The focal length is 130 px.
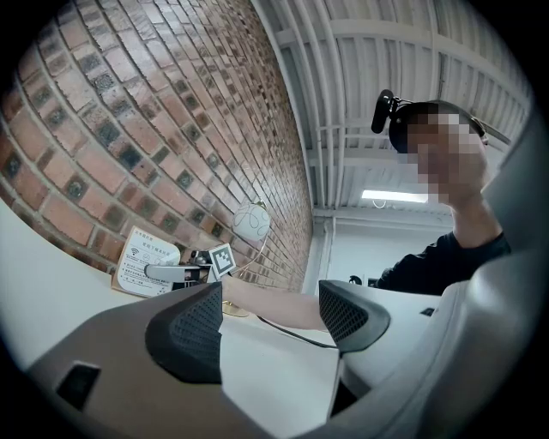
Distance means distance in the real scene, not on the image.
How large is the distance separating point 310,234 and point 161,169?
2.796 metres

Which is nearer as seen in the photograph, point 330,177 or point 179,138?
point 179,138

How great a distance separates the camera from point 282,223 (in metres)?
1.061

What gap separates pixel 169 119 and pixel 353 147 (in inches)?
93.41

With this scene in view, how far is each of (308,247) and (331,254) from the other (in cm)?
56.1

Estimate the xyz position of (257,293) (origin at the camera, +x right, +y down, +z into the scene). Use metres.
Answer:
(-0.031, 0.188, 0.286)

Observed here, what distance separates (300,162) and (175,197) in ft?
4.839

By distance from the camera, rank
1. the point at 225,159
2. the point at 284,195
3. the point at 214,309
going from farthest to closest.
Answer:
1. the point at 284,195
2. the point at 225,159
3. the point at 214,309

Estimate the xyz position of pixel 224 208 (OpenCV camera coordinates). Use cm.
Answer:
(-17.3, -2.8, 47.1)

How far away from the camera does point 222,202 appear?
1.506ft

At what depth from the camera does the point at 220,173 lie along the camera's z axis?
1.422 feet

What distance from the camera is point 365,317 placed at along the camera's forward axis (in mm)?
42

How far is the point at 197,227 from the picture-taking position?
37.3cm

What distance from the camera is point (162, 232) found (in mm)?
274

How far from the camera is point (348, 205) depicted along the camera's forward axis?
2945 millimetres

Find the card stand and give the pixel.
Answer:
(144,260)

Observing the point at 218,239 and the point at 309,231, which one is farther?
the point at 309,231

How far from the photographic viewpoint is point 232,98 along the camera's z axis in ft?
1.366
